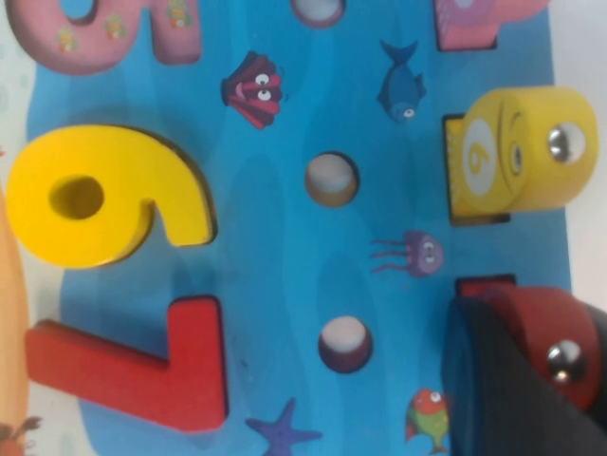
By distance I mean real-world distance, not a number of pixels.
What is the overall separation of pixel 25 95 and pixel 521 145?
0.10 m

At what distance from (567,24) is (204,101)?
96 millimetres

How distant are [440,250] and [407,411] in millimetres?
37

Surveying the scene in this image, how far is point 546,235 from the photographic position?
0.436 ft

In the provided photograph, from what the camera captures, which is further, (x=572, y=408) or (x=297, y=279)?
(x=297, y=279)

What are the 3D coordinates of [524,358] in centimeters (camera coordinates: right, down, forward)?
(3.5, 1.9, 8.9)

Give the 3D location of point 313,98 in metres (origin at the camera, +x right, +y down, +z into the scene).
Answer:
(0.004, -0.031, 0.130)

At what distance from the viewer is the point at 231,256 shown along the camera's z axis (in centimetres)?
12.8

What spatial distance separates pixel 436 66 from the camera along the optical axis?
132 millimetres

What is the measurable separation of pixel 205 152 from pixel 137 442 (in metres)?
0.07

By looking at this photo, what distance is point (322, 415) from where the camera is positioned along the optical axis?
0.13 m

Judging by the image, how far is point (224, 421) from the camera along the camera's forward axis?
0.13 m

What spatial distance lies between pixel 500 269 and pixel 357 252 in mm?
33

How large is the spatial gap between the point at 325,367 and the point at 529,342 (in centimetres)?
4.6

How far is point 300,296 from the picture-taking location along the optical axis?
0.422 feet

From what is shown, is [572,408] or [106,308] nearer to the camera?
[572,408]

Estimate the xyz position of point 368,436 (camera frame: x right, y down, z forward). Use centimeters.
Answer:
(1.6, 4.5, 12.9)

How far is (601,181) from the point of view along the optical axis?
14.8 centimetres

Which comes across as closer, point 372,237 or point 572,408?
point 572,408

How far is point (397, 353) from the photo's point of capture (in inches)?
5.10

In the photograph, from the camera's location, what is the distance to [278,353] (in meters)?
0.13
